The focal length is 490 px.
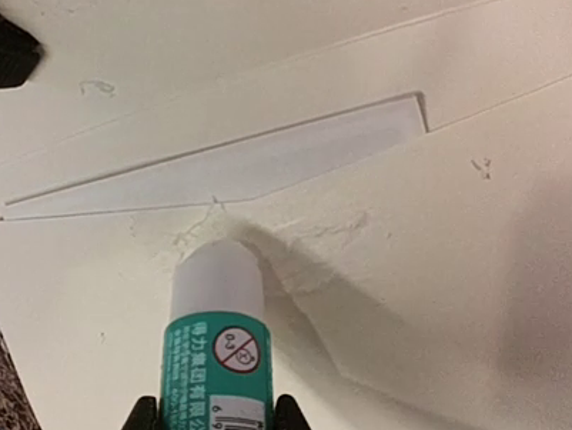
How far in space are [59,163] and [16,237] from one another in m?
0.034

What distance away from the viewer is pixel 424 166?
0.333 ft

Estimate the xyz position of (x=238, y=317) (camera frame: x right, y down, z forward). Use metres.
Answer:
(-0.009, 0.020, 0.095)

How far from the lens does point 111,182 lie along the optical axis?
0.124m

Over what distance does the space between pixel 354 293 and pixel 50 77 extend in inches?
3.86

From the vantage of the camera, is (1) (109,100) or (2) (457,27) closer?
(2) (457,27)

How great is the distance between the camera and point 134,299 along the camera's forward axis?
0.432 ft

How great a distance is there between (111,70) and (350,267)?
0.251ft

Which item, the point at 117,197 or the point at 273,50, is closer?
the point at 273,50

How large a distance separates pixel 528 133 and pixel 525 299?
1.44 inches

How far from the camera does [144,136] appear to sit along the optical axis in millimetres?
118

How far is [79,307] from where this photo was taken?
139 millimetres

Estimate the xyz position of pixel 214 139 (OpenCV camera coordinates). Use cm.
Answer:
(-1.7, -1.8, 11.3)

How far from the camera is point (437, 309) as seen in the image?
10.8 centimetres

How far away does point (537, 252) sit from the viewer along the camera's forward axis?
9.9cm

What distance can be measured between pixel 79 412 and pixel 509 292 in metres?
0.142

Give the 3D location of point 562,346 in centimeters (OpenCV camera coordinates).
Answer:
(6.6, 3.2, 10.2)

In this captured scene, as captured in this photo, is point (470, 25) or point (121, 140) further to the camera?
point (121, 140)

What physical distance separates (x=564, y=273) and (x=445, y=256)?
0.028 meters

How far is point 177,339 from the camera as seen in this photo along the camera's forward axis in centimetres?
9.3

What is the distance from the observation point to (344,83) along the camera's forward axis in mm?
102
